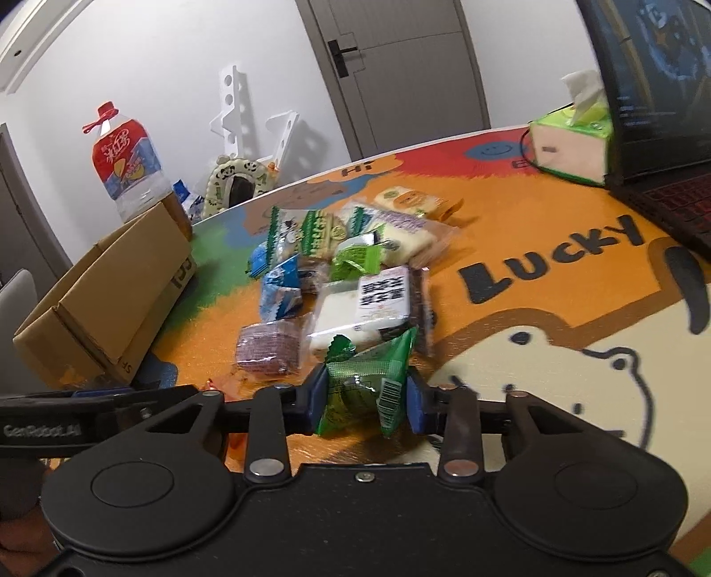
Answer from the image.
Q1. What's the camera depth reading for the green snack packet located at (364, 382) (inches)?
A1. 4.9 inches

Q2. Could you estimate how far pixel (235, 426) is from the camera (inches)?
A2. 3.4 inches

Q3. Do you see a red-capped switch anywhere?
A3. No

